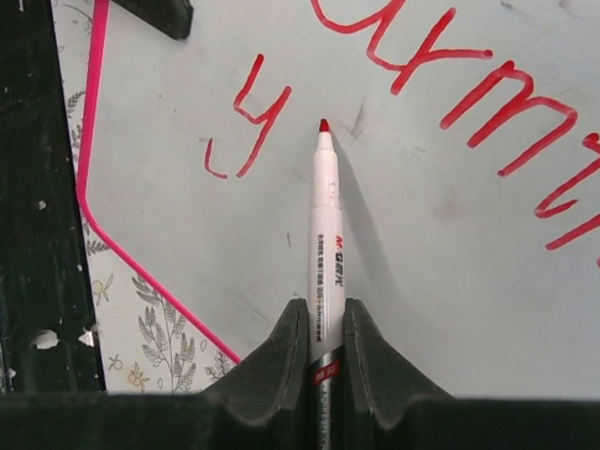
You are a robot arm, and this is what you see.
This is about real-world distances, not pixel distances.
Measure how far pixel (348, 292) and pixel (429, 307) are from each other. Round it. 3 centimeters.
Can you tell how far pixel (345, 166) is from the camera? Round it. 16 centimeters.
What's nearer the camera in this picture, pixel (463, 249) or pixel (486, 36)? Pixel (486, 36).
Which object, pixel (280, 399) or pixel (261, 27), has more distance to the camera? Pixel (261, 27).
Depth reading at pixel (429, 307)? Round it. 17 centimeters.
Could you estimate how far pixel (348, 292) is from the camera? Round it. 19 centimeters.
